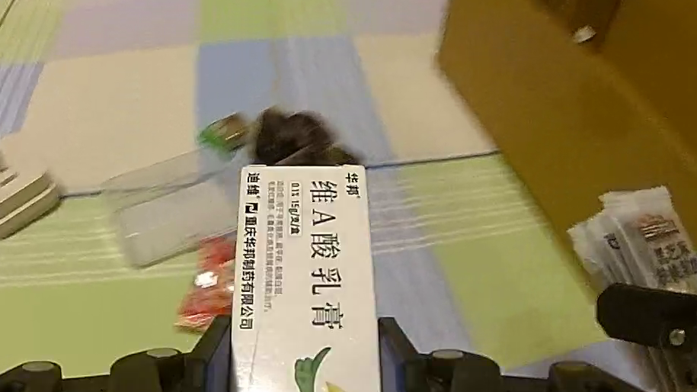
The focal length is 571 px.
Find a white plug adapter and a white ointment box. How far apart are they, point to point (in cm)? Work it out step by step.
White plug adapter: pixel (11, 187), depth ≈ 34.7 cm
White ointment box: pixel (304, 308), depth ≈ 14.7 cm
Gap in the image plane ≈ 20.2 cm
Depth gap = 34.7 − 14.7 = 20.0 cm
Total distance = √(gap in the image plane² + depth gap²) = √(20.2² + 20.0²) = 28.4 cm
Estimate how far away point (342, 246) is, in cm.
15.8
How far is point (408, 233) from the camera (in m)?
0.381
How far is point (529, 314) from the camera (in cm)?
33.8
